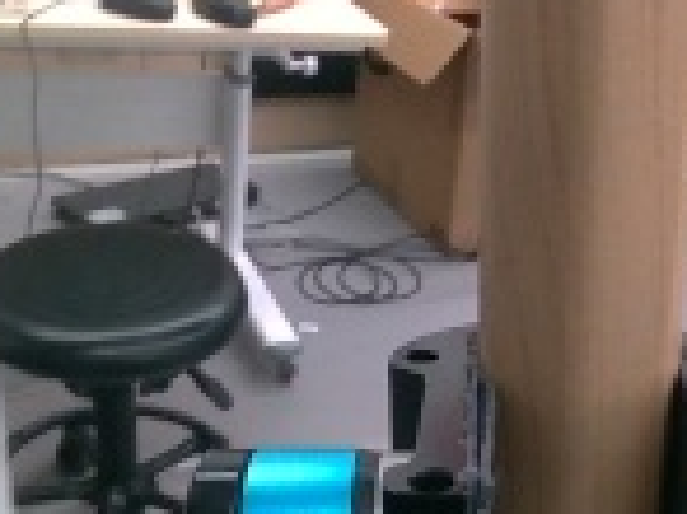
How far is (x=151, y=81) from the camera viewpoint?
1.935 metres

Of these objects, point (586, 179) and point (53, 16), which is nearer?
point (586, 179)

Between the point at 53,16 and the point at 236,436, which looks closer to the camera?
the point at 53,16

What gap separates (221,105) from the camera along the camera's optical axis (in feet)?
6.476

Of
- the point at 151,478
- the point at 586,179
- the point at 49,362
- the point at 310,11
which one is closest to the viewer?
the point at 586,179

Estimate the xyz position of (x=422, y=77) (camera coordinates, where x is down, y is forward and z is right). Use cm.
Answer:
(-37.0, 216.2, 17.3)

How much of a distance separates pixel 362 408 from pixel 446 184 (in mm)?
719

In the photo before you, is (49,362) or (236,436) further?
(236,436)

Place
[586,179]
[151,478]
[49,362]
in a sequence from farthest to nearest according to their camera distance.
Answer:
[151,478] > [49,362] > [586,179]

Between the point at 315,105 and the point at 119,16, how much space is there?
4.292 feet

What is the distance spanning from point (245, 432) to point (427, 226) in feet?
2.928

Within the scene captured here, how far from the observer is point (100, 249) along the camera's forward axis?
50.83 inches

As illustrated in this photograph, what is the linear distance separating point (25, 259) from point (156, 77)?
0.754 meters

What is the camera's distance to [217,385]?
1.718m

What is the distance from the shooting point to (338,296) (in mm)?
2141

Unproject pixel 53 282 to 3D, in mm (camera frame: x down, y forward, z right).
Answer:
(33, 1214, -326)

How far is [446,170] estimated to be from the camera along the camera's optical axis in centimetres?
231.4

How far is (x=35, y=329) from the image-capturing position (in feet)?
3.711

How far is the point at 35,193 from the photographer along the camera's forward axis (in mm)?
2382

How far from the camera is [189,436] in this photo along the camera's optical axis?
1482 mm

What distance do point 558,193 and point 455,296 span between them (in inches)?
83.47

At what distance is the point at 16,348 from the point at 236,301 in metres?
0.244

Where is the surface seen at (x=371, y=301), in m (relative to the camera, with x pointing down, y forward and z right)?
(0.095, 2.128, 0.064)
